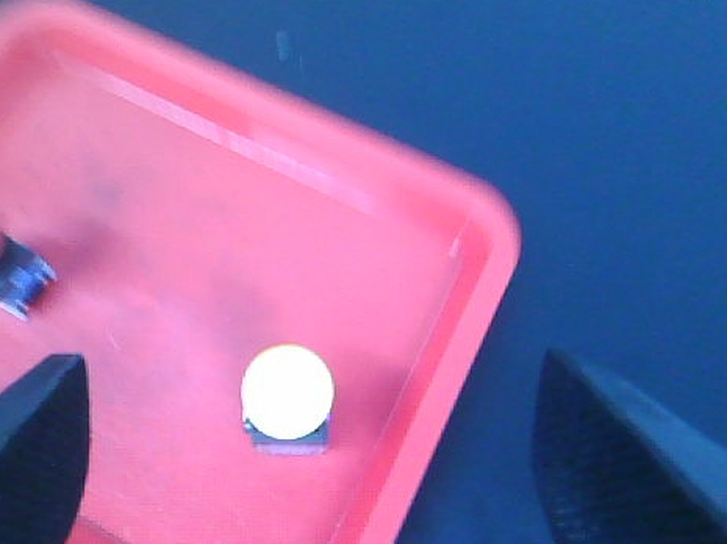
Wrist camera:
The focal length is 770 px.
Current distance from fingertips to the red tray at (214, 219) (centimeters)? About 34.4cm from the red tray at (214, 219).
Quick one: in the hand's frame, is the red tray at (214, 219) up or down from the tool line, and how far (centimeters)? Move 9.7cm down.
